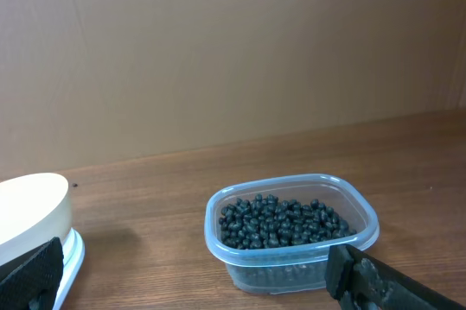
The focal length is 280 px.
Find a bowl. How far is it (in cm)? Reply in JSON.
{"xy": [280, 270], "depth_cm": 25.2}
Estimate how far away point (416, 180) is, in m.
0.403
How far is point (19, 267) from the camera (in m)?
0.074
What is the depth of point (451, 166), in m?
0.417
